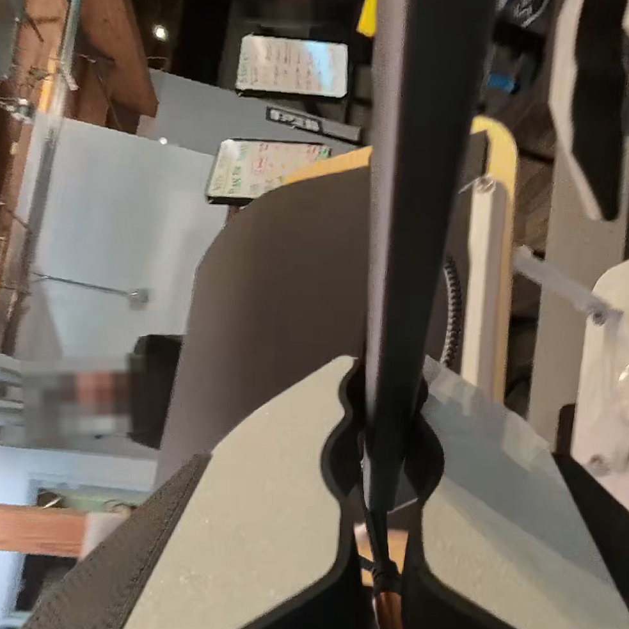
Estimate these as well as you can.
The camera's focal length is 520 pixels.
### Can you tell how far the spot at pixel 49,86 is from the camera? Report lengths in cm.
485.7 cm

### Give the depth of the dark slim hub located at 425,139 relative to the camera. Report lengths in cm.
5.3 cm

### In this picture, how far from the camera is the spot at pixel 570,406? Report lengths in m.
0.473 m

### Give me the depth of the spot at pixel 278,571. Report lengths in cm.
6.8 cm

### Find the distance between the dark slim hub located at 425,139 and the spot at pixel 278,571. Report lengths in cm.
5.7 cm

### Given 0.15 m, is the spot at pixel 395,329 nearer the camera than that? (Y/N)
Y

